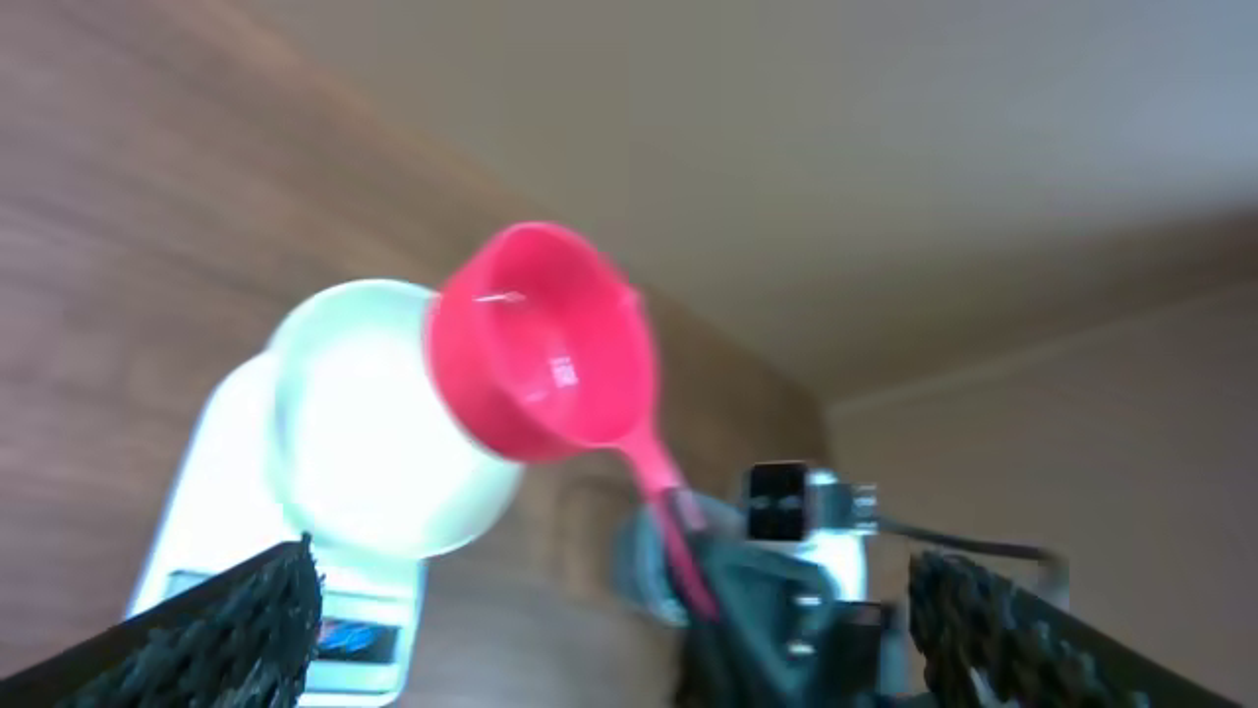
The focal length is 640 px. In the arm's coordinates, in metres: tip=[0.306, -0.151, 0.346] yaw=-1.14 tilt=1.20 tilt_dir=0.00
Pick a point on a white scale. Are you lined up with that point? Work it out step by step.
White scale: at (207, 516)
Going straight down, the gripper lands at: (78, 693)
Gap right in the image ≈ 0.020 m
Gap up in the image ≈ 0.087 m
Image right, in the arm's axes = (cos(yaw), sin(yaw)) = (cos(-1.14), sin(-1.14)) = (0.418, -0.909)
Image up, in the arm's axes = (-sin(yaw), cos(yaw)) = (0.909, 0.418)
Move = gap right × image right + gap up × image up = 0.020 × (0.418, -0.909) + 0.087 × (0.909, 0.418) = (0.087, 0.018) m
Goal = tip + move = (0.306, -0.151) + (0.087, 0.018) = (0.393, -0.133) m
Distance to move = √(0.087² + 0.018²) = 0.089 m
Lined up (within 0.02 m)? 0.089 ≥ 0.02, so no
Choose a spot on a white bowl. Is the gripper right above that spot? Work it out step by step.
White bowl: at (376, 437)
Going straight down, the gripper lands at: (78, 693)
Gap right in the image ≈ 0.096 m
Gap up in the image ≈ 0.155 m
Image right, in the arm's axes = (cos(yaw), sin(yaw)) = (cos(-1.14), sin(-1.14)) = (0.418, -0.909)
Image up, in the arm's axes = (-sin(yaw), cos(yaw)) = (0.909, 0.418)
Move = gap right × image right + gap up × image up = 0.096 × (0.418, -0.909) + 0.155 × (0.909, 0.418) = (0.181, -0.022) m
Goal = tip + move = (0.306, -0.151) + (0.181, -0.022) = (0.487, -0.173) m
Distance to move = √(0.181² + (-0.022)²) = 0.182 m
Lined up (within 0.02 m)? 0.182 ≥ 0.02, so no
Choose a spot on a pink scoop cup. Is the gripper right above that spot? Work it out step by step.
Pink scoop cup: at (547, 343)
Going straight down, the gripper lands at: (78, 693)
Gap right in the image ≈ 0.068 m
Gap up in the image ≈ 0.123 m
Image right, in the arm's axes = (cos(yaw), sin(yaw)) = (cos(-1.14), sin(-1.14)) = (0.418, -0.909)
Image up, in the arm's axes = (-sin(yaw), cos(yaw)) = (0.909, 0.418)
Move = gap right × image right + gap up × image up = 0.068 × (0.418, -0.909) + 0.123 × (0.909, 0.418) = (0.140, -0.010) m
Goal = tip + move = (0.306, -0.151) + (0.140, -0.010) = (0.446, -0.161) m
Distance to move = √(0.140² + (-0.010)²) = 0.140 m
Lined up (within 0.02 m)? 0.140 ≥ 0.02, so no
